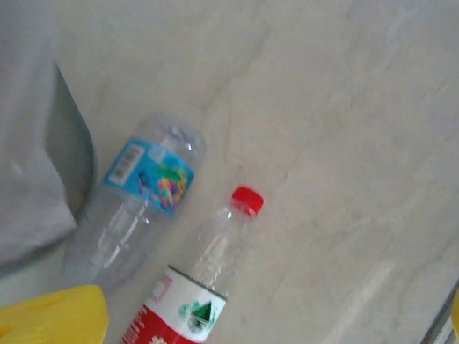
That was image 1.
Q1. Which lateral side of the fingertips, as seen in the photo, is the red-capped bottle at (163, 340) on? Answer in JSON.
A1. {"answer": "left"}

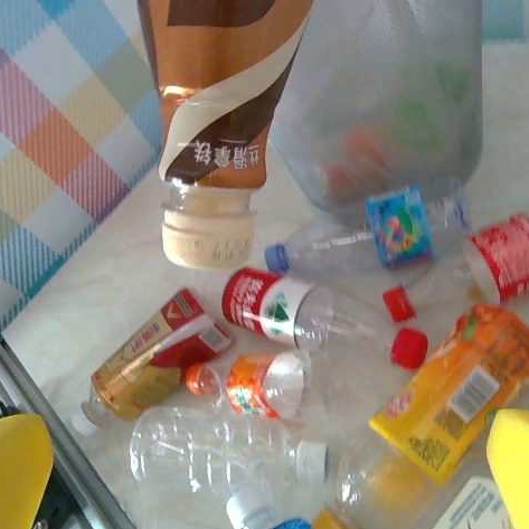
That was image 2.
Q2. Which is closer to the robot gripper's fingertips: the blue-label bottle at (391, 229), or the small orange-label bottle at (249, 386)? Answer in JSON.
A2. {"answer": "small orange-label bottle"}

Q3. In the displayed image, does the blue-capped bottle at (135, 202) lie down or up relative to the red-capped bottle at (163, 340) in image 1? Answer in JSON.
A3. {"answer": "up"}

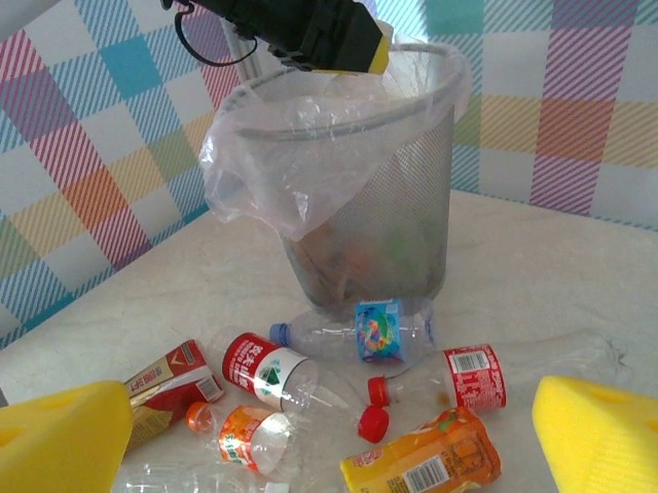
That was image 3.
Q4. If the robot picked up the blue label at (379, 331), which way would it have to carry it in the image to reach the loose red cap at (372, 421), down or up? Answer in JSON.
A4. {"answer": "down"}

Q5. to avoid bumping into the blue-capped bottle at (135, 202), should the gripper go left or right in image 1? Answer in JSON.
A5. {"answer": "right"}

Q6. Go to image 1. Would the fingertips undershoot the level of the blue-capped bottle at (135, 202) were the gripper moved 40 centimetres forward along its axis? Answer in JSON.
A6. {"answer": false}

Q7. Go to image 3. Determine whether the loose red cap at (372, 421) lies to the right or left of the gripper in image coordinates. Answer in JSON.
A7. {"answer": "right"}

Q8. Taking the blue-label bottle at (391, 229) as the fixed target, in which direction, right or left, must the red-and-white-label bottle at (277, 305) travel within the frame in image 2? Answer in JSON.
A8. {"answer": "right"}

